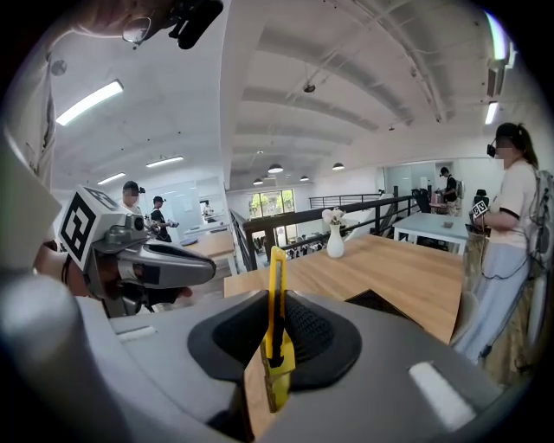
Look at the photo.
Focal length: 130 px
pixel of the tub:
Tub not found.
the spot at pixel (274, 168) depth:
4.02 meters.
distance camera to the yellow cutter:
0.10 meters.
